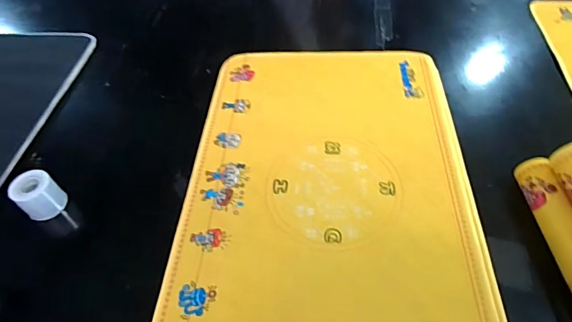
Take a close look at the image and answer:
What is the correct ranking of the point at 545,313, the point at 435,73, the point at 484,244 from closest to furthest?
the point at 545,313 → the point at 484,244 → the point at 435,73

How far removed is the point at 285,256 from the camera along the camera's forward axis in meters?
0.654

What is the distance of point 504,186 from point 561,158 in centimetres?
10.2

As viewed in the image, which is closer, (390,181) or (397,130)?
(390,181)

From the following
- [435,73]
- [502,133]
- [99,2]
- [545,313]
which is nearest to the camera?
[545,313]

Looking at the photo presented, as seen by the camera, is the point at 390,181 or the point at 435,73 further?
the point at 435,73

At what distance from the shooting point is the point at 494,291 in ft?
1.962

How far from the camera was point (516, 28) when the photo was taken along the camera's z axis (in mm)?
1075

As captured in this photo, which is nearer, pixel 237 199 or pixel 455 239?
pixel 455 239

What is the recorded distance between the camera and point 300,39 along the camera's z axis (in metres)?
1.421

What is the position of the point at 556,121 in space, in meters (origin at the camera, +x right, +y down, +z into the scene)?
(0.550, -0.081, 0.796)

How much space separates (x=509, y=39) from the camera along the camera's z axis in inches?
41.23

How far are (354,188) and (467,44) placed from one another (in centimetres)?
63.8

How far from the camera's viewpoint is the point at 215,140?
0.827m

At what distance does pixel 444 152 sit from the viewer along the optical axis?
0.770m

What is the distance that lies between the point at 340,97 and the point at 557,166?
1.419ft

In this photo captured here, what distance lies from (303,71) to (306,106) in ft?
0.406

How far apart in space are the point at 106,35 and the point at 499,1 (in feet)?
3.695

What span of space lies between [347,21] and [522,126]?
2.512 feet

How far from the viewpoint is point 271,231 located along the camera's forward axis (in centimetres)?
68.5

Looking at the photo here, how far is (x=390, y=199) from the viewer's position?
2.344 feet

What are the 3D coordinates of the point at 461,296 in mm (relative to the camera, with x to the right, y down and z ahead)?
(262, 201, 597)

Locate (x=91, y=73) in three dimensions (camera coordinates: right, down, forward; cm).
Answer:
(-47.6, -21.7, 99.8)
